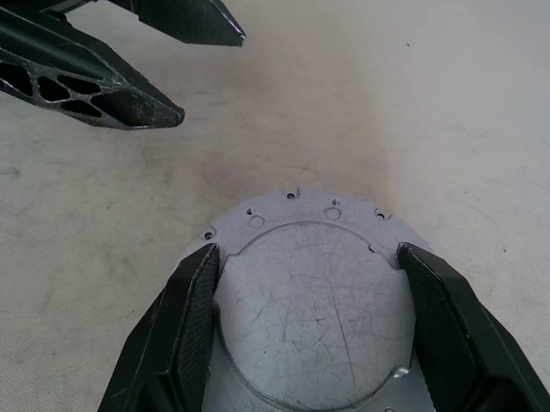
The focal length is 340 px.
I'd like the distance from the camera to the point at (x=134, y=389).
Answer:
I'd say 0.059 m.
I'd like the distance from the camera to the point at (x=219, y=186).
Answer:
I'd say 0.152 m.
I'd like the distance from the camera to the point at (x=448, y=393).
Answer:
I'd say 0.071 m.
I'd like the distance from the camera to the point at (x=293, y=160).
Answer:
I'd say 0.160 m.
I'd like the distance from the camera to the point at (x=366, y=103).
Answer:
I'd say 0.185 m.
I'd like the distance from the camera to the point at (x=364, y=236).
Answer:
I'd say 0.105 m.
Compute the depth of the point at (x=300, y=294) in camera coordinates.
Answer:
0.094 m, roughly.
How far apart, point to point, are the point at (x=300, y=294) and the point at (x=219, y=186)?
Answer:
roughly 0.074 m
